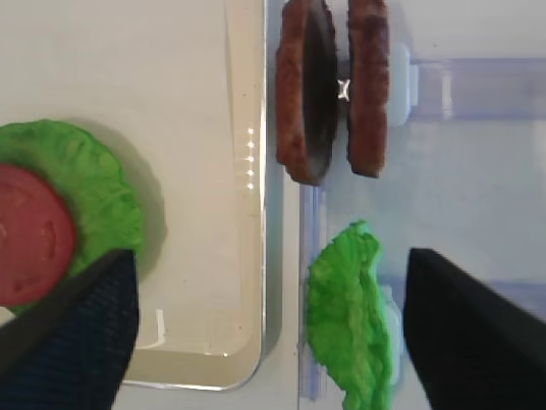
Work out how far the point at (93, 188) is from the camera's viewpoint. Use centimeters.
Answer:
I'd say 28.6 centimeters.
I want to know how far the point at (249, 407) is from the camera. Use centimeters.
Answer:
31.8 centimeters from the camera.
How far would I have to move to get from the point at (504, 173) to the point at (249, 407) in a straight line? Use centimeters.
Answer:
Looks like 20.7 centimeters.
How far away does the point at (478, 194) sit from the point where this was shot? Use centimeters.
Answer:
Estimated at 28.5 centimeters.
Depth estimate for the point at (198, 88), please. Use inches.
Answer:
11.5 inches or so.
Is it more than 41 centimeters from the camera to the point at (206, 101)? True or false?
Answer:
false
